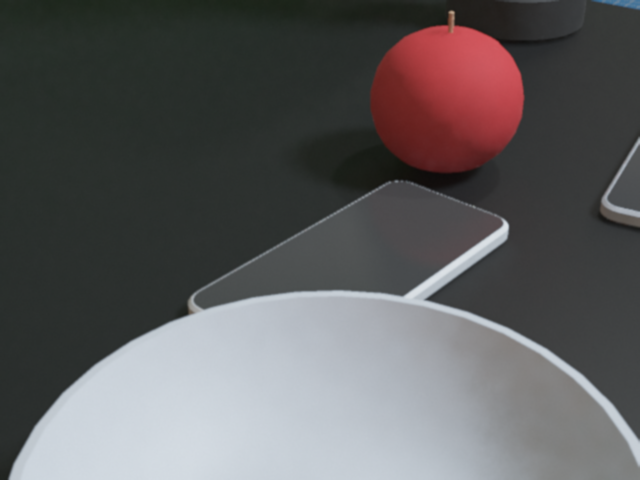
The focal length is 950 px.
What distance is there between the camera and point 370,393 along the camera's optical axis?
1.066 feet

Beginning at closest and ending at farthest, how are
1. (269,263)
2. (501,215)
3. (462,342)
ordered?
1. (462,342)
2. (269,263)
3. (501,215)

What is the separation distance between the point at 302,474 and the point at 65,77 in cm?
40.0

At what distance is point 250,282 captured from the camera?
0.40 meters

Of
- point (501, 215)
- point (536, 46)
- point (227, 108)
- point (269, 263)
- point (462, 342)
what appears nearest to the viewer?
point (462, 342)

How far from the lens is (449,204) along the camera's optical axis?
455 millimetres

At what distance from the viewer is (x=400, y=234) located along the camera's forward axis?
0.43 meters

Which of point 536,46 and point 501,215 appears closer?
point 501,215

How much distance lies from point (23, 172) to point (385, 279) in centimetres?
22.2

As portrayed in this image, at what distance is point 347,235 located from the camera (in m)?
0.43

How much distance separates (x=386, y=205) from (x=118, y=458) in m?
0.21

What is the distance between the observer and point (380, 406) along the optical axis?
0.32m

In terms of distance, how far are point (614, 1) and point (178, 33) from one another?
306.3 centimetres

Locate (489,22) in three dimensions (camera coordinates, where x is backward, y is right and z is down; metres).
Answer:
(-0.667, 0.119, -0.153)

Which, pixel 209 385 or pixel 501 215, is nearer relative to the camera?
pixel 209 385

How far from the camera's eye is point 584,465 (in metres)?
0.28

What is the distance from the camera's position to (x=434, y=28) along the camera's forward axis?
0.48 meters

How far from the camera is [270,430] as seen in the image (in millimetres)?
319

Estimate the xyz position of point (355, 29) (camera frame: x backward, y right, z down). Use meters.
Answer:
(-0.702, 0.026, -0.156)

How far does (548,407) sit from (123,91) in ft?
1.29

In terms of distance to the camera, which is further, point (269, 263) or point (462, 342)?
point (269, 263)

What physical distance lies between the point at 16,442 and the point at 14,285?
0.10 meters

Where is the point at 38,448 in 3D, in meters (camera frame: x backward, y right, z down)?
(-0.268, -0.080, 0.059)
